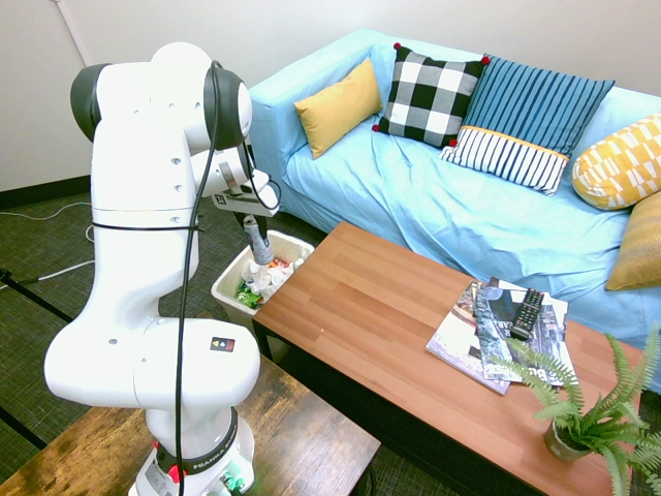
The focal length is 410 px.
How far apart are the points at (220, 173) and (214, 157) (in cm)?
3.6
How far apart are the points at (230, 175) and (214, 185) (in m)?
0.042
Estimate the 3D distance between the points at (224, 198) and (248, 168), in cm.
22.0
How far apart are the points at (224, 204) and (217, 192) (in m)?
0.197
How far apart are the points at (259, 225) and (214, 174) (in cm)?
26.0
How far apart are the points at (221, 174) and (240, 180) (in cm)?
4.4
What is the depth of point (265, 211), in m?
1.049
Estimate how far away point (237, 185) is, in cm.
92.4
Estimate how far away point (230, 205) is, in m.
1.100
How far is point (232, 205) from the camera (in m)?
1.096
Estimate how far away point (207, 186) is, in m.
0.888
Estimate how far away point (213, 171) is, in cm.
88.1
